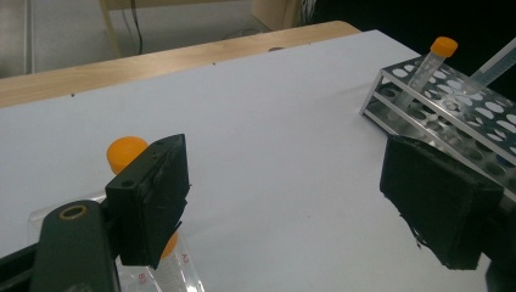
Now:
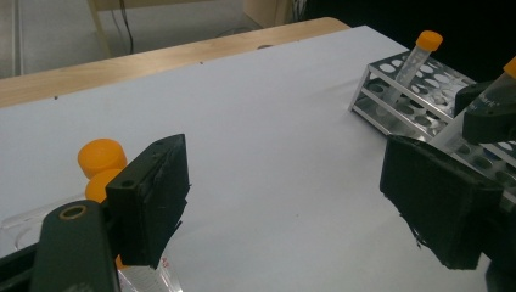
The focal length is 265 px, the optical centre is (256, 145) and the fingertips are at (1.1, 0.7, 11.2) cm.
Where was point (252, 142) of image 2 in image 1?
[262, 143]
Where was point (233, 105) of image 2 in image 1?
[244, 106]
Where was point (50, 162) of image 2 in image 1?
[68, 157]
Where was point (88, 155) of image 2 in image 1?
[116, 151]
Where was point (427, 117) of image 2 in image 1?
[439, 122]
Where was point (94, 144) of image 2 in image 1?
[122, 141]
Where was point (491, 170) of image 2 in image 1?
[504, 177]
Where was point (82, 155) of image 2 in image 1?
[110, 151]
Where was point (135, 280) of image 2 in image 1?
[159, 275]
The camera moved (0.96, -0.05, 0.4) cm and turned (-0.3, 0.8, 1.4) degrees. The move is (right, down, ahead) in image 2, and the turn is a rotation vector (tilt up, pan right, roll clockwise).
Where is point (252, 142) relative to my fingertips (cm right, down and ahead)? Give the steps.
Match in image 1: (262, 143)
Lens distortion: small
With the camera's turn undone = (262, 143) rotated by (0.3, -0.8, -1.4) degrees = (258, 142)
Shift in x = 258 − 252 = 6 px, too small to triangulate
Estimated depth ≈ 30.9 cm
Right of the camera = (x − centre x) × depth / focal length = (252 − 256) × 30.9 / 265 = -0.5 cm
Down from the camera = (y − centre y) × depth / focal length = (142 − 145) × 30.9 / 265 = -0.3 cm
Offset = (right, down, depth) − fingertips = (-0.5, -0.3, 30.9) − (1.1, 0.7, 11.2) = (-1.6, -1.0, 19.7) cm
If I closed now, would that point be between the fingertips? no
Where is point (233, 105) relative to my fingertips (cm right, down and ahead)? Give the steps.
Match in image 1: (244, 106)
Lens distortion: small
With the camera's turn undone = (244, 106) rotated by (0.3, -0.8, -1.4) degrees = (239, 105)
Shift in x = 239 − 233 = 6 px, too small to triangulate
Estimated depth ≈ 35.2 cm
Right of the camera ≈ -3.2 cm
Down from the camera ≈ -5.4 cm
Offset = (right, down, depth) − fingertips = (-3.2, -5.4, 35.2) − (1.1, 0.7, 11.2) = (-4.3, -6.1, 24.0) cm
If I closed now, would that point be between the fingertips? no
